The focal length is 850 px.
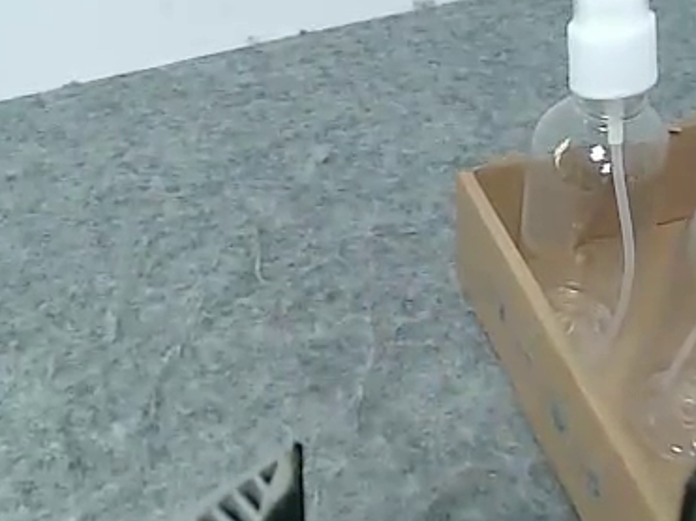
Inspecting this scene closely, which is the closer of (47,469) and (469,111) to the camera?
(47,469)

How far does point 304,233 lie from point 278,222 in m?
0.014

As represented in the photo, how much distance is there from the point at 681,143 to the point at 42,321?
0.842 ft

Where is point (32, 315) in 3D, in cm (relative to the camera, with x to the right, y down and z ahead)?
(-12.6, 2.3, 34.6)

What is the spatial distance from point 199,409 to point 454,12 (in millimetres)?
269

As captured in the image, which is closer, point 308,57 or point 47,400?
point 47,400

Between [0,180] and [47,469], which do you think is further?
[0,180]

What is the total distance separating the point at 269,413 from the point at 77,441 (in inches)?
2.67

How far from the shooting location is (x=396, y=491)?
0.898ft

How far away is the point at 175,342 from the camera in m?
0.329

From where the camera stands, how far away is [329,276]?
34.6 cm

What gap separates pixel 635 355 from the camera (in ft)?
0.969

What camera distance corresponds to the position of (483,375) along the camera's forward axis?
30.4cm

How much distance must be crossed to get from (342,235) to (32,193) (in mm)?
146

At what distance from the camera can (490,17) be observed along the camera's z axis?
0.457m

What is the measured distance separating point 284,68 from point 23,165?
13.5cm

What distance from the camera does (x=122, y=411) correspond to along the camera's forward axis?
30.9 centimetres

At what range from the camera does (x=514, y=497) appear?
0.268 meters

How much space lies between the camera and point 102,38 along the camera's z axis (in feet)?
1.524

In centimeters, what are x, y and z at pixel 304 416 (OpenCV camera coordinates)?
(-1.5, 5.6, 29.8)

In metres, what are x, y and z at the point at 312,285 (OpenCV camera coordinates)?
(-0.014, 0.010, 0.343)
